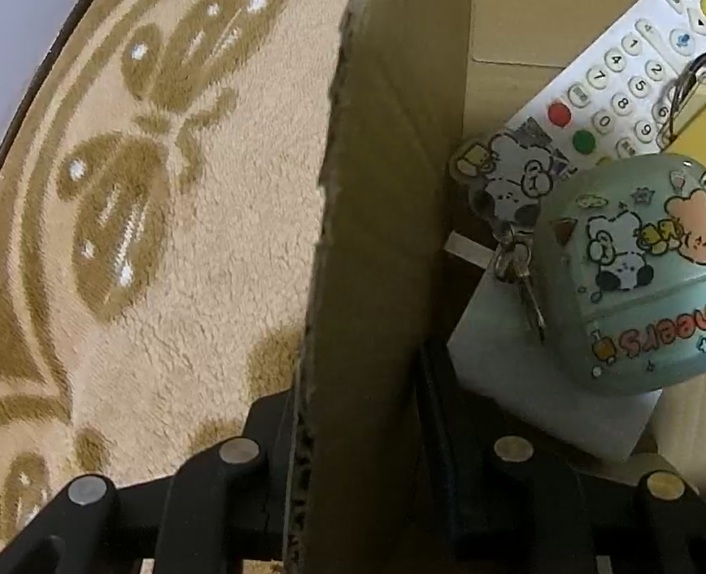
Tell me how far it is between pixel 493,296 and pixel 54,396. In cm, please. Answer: approx 21.9 cm
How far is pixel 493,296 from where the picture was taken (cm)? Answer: Looks like 13.0 cm.
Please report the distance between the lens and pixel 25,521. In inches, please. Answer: It's 8.6 in away.
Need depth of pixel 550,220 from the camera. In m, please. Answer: Depth: 0.106 m.
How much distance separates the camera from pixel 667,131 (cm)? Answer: Roughly 12.8 cm.
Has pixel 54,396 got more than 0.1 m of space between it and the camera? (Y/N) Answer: Y
